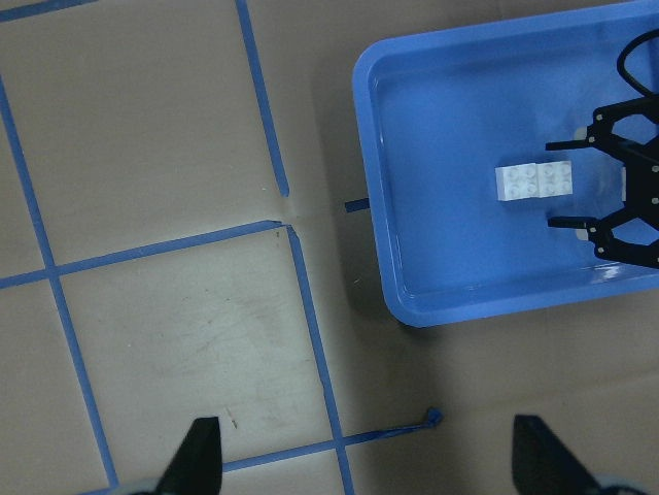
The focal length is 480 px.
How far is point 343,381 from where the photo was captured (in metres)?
0.495

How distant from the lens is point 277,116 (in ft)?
1.509

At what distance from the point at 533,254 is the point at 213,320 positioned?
33.1cm

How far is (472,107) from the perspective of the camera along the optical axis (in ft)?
1.524

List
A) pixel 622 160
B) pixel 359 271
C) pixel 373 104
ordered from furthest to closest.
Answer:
pixel 359 271, pixel 373 104, pixel 622 160

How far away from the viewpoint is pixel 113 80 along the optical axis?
45.1 centimetres

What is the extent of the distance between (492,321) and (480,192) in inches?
5.24

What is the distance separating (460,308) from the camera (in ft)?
1.510

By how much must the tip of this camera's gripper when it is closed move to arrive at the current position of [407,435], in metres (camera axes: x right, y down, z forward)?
(0.067, 0.139, 0.345)

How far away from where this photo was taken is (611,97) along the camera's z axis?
0.467 meters

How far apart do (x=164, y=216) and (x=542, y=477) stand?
0.417 m

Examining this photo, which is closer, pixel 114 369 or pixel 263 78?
pixel 263 78

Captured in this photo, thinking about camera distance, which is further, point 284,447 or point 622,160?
point 284,447

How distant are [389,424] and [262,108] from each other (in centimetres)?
34.6

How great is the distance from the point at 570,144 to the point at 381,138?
0.586 feet

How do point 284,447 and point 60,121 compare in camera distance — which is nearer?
point 60,121

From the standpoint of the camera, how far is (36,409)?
1.602 ft

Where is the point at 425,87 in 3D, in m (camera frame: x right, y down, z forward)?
(0.090, -0.157, 0.461)

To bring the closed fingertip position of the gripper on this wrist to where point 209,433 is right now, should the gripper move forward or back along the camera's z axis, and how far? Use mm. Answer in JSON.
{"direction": "back", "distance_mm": 28}

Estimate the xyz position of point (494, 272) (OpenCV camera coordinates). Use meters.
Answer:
(0.165, 0.024, 0.486)

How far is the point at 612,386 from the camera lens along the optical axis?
0.505 meters

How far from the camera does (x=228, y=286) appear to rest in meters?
0.478

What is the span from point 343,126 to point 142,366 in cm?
31.4

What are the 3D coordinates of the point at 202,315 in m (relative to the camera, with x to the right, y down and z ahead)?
(-0.131, 0.066, 0.481)

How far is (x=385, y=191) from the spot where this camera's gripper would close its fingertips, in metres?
0.314

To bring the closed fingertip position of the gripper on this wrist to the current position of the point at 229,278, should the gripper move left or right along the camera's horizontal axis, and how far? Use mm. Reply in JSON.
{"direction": "left", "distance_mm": 115}

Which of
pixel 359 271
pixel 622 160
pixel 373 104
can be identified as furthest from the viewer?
pixel 359 271
